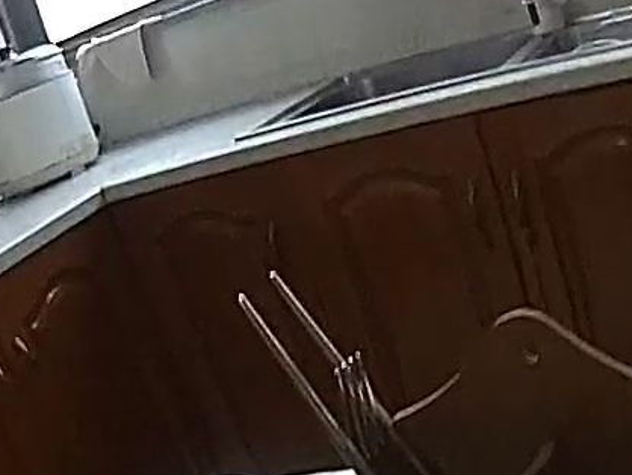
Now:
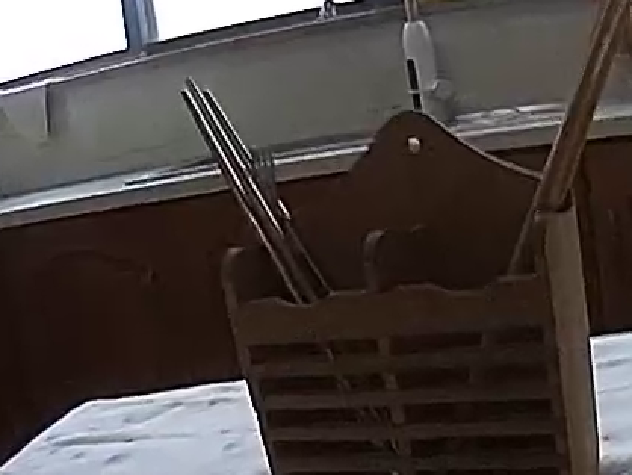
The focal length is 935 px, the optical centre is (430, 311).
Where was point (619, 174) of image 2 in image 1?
out of view
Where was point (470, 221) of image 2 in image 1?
[607, 443]
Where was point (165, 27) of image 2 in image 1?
out of view
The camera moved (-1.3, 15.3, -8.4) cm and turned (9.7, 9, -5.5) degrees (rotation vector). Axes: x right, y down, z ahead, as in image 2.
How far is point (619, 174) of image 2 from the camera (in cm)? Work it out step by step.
Same point in image 1: out of view, so can't triangulate
Depth by eye ≈ 135.9 cm
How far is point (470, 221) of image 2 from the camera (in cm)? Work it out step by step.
Same point in image 1: (607, 443)
Lens distortion: small
Without the rotation = (607, 443) rotated by (-9.7, -9, 5.5) degrees = (441, 616)
Disparity in y = 616 - 221 = 395 px
Pixels from centre = 616 - 311 = 305 px
Depth = (focal length × move down - pixels from centre × move ahead) / disparity = (935 × 15.3 - 305 × (-8.4)) / 395 = (14305.5 - (-2562)) / 395 = 16867.5 / 395 = 42.7 cm
